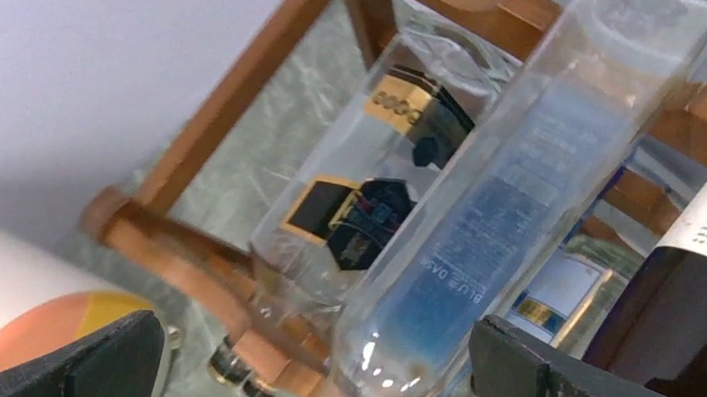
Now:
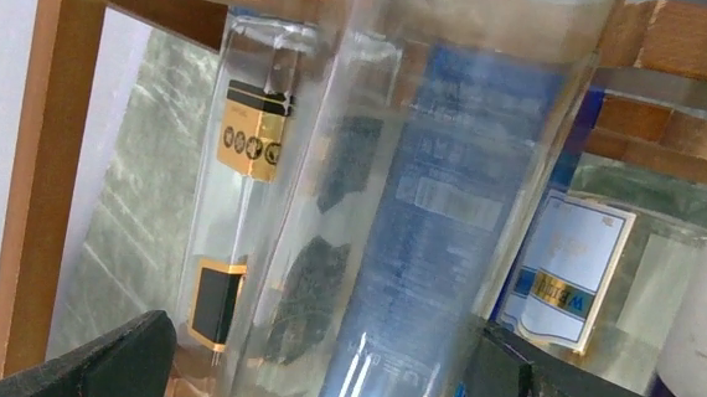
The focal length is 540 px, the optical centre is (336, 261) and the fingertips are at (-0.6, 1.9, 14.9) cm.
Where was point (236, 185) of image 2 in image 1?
[373, 128]
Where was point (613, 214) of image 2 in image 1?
[594, 267]
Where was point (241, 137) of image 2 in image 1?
[392, 99]
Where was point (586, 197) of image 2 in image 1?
[576, 254]
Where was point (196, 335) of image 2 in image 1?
[292, 228]
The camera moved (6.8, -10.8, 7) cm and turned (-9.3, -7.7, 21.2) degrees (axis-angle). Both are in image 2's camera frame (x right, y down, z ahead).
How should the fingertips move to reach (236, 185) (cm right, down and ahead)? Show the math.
Match in image 1: (373, 128)
Lens distortion: small
With the camera's turn undone = (373, 128) rotated by (9.3, 7.7, -21.2) degrees = (378, 11)
Disparity in y = 11 − 185 = -174 px
Pixels from centre = 11 − 261 = -250 px
Depth = (focal length × move down − pixels from centre × move ahead) ÷ disparity = (540 × (-10.8) − (-250) × 7) ÷ (-174) = (-5832 − (-1750)) ÷ (-174) = -4082 ÷ (-174) = 23.5 cm
Right of the camera = (x − centre x) × depth ÷ focal length = (236 − 336) × 23.5 ÷ 540 = -4.4 cm
Down from the camera = (y − centre y) × depth ÷ focal length = (185 − 261) × 23.5 ÷ 540 = -3.3 cm
From the fingertips = (right, down, depth) − fingertips = (-4.4, -3.3, 23.5) − (-0.6, 1.9, 14.9) = (-3.8, -5.2, 8.6) cm
Would the fingertips close on that exact spot? no
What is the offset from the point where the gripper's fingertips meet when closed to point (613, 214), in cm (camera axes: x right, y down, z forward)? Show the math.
Match in image 1: (594, 267)
Lens distortion: small
With the camera's turn undone = (594, 267) rotated by (9.3, 7.7, -21.2) degrees = (663, 59)
Disparity in y = 59 − 214 = -155 px
Pixels from centre = 59 − 261 = -202 px
Depth = (focal length × move down − pixels from centre × move ahead) ÷ disparity = (540 × (-10.8) − (-202) × 7) ÷ (-155) = (-5832 − (-1414)) ÷ (-155) = -4418 ÷ (-155) = 28.5 cm
Right of the camera ≈ 14.8 cm
Down from the camera ≈ -2.5 cm
From the fingertips = (right, down, depth) − fingertips = (14.8, -2.5, 28.5) − (-0.6, 1.9, 14.9) = (15.4, -4.4, 13.6) cm
Would the fingertips close on that exact spot? no
